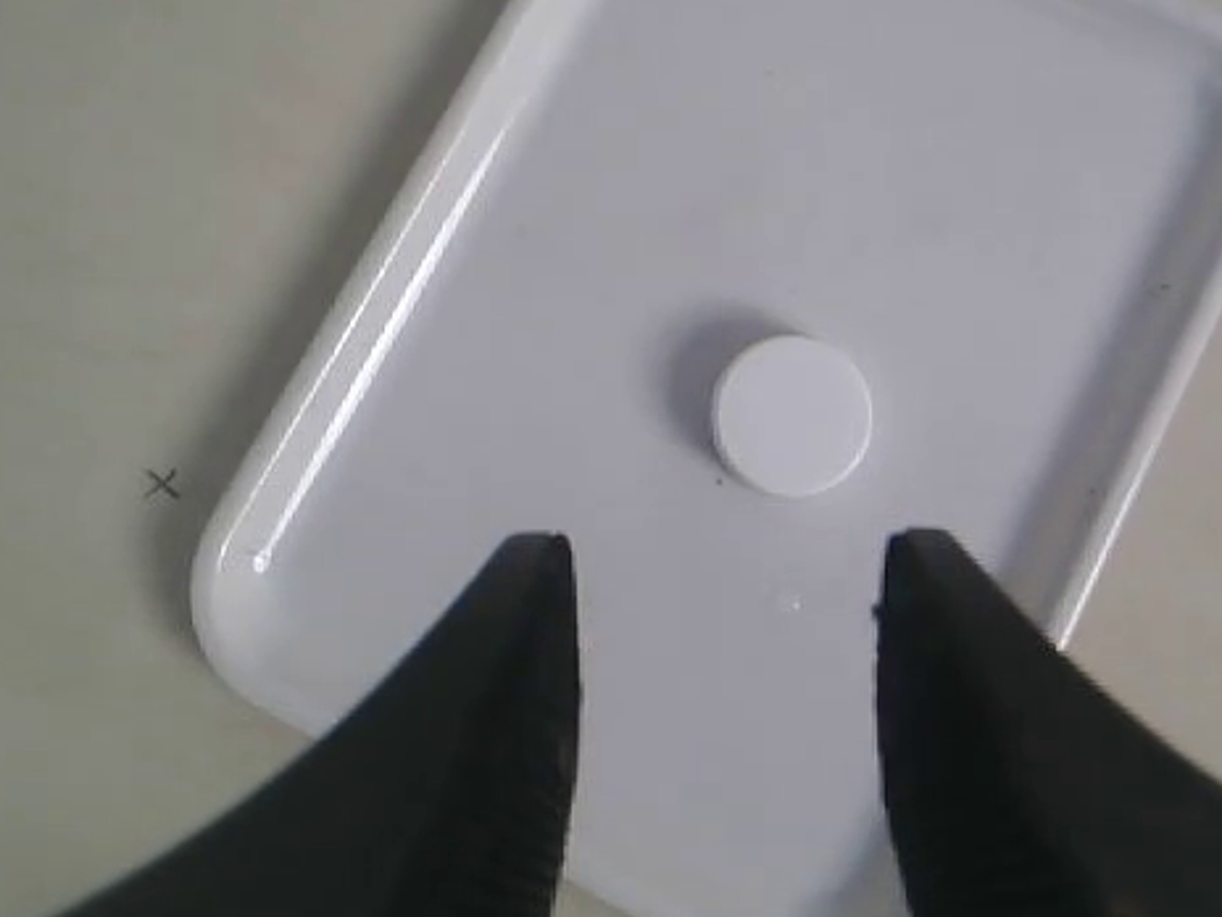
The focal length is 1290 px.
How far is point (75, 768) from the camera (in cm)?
31.9
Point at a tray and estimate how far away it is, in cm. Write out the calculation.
Position in the image: (788, 88)
Edge pixels: (410, 179), (1099, 561)
Size in the image = √((1099 − 410)² + (561 − 179)²) = 788 px
Real size ≈ 19.7 cm
Distance = focal length × real size ÷ size in the image = 1290 × 19.7 ÷ 788 = 32.2 cm
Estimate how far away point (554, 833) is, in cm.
10.6
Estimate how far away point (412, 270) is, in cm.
33.4
